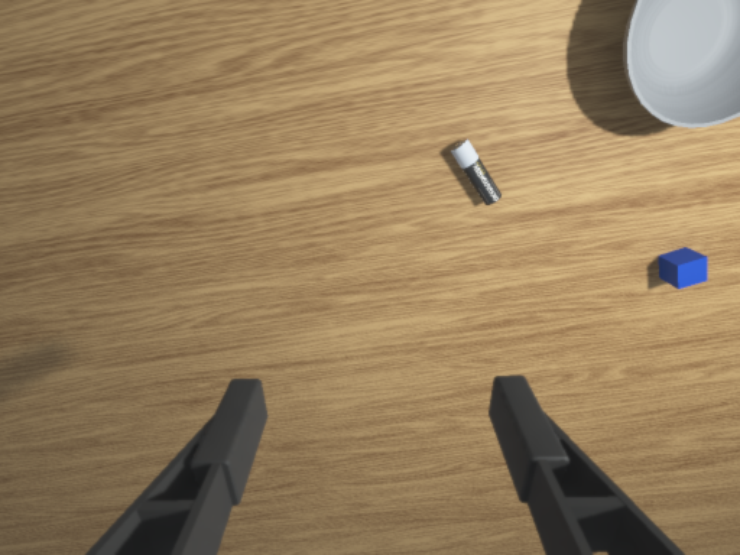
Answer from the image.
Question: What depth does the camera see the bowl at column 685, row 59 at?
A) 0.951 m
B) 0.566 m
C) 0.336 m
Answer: C)

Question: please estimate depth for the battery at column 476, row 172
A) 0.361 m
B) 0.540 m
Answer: A)

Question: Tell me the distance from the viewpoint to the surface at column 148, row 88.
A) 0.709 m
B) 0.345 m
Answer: B)

